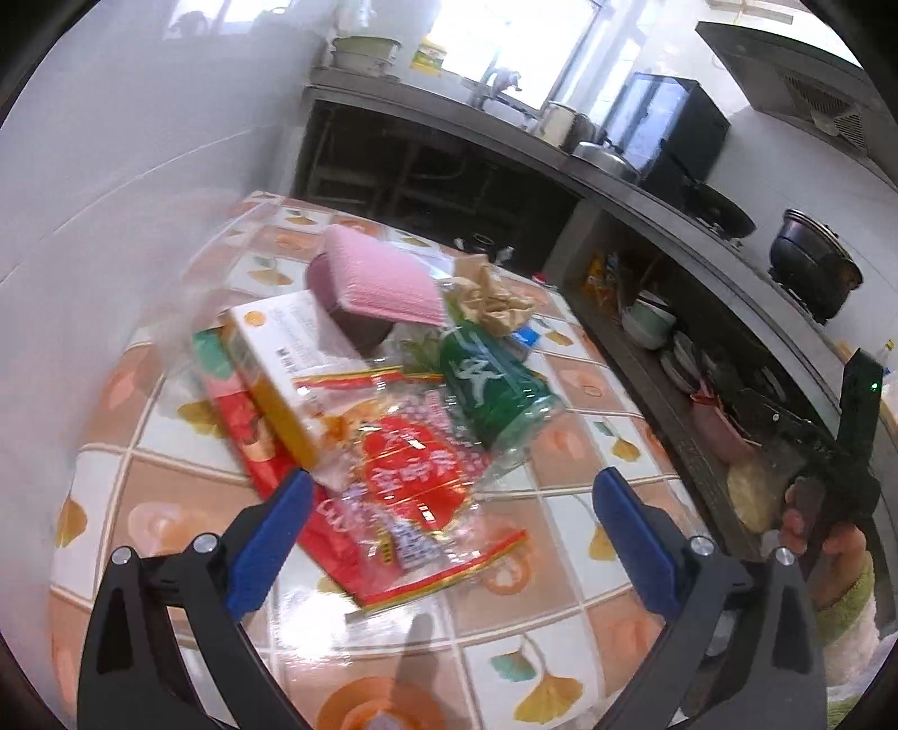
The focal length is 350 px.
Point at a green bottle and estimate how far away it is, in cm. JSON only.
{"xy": [506, 404], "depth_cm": 23.5}
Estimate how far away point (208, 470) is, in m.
0.165
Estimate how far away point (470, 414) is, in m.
0.249
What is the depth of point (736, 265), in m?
0.526
